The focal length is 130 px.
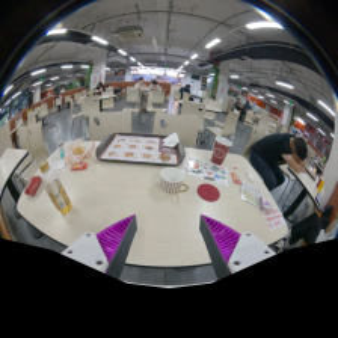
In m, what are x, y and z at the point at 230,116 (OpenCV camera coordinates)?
(0.924, -0.788, 1.762)

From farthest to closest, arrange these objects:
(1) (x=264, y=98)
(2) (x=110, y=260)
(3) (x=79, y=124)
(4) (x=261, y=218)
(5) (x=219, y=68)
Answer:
(1) (x=264, y=98), (5) (x=219, y=68), (3) (x=79, y=124), (4) (x=261, y=218), (2) (x=110, y=260)

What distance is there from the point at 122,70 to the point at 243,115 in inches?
269.17

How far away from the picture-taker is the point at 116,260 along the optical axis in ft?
0.227

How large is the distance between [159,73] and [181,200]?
7780mm

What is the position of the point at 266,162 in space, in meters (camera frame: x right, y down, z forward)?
(0.922, -0.058, 1.007)

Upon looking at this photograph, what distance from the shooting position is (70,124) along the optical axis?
2.988m

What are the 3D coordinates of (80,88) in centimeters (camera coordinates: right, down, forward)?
(-444.9, -399.7, 442.3)

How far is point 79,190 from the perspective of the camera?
38.8 centimetres

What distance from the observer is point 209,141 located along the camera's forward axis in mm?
2837

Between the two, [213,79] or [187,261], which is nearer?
[187,261]

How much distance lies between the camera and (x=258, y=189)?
52.2 cm

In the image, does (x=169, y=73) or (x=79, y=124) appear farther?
(x=169, y=73)

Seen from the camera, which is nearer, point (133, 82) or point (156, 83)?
point (156, 83)

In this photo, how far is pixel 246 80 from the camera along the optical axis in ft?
17.231

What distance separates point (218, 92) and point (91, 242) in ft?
22.890

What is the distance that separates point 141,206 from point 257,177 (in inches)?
23.89

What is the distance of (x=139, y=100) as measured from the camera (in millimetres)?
3374

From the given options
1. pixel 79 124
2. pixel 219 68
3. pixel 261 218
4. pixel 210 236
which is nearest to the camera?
pixel 210 236

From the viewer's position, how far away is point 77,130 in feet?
8.673

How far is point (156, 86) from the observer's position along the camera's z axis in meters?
3.970

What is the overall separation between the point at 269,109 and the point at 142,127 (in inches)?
291.43

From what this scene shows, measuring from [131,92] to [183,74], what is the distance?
14.346 feet
